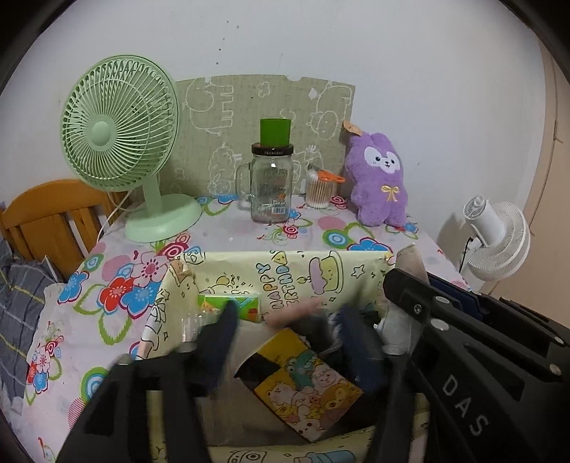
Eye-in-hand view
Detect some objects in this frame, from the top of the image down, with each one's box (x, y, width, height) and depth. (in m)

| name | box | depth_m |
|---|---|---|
| green patterned board | [160, 75, 195, 122] | 0.389 |
| green plastic cup | [260, 118, 31, 29] | 0.314 |
| purple plush toy | [345, 132, 63, 95] | 0.390 |
| glass mason jar | [236, 143, 58, 81] | 0.341 |
| cotton swab container | [305, 165, 40, 44] | 0.419 |
| green small box | [198, 295, 63, 28] | 0.171 |
| yellow cartoon card box | [236, 328, 126, 114] | 0.113 |

